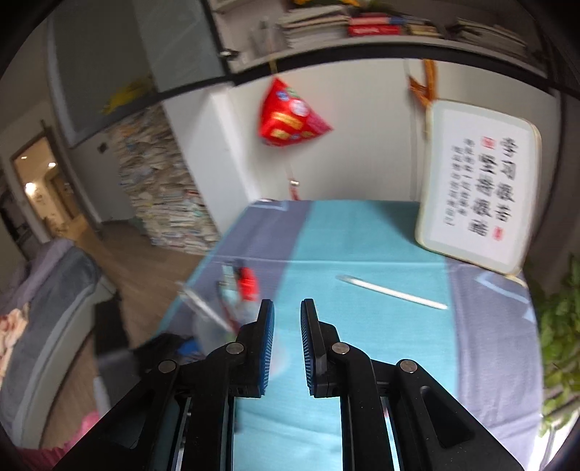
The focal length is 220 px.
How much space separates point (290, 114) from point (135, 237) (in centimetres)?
209.8

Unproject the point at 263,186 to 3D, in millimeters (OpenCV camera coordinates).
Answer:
(-90, -221, 785)

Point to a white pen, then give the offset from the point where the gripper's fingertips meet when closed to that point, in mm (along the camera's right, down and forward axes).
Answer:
(392,291), offset (139, 23, 145)

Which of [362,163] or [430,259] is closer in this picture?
[430,259]

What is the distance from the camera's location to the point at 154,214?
4.234 feet

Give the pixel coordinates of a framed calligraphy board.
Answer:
[478, 188]

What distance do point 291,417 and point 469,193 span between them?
37.3 centimetres

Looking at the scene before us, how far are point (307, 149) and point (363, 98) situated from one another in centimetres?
23.3

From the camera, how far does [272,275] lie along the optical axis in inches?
14.04

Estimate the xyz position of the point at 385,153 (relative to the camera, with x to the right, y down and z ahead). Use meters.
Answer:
(0.273, -0.264, 0.542)

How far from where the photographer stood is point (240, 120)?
2.047 feet

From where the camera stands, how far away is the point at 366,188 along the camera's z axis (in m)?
0.642

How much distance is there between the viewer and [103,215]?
254.4 cm

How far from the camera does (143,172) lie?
1.040 meters

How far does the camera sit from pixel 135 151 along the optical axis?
0.949 m

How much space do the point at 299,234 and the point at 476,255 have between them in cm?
31.7

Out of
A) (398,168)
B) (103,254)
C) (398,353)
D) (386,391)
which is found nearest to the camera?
(386,391)

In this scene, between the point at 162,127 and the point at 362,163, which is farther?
the point at 162,127

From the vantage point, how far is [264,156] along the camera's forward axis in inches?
27.28
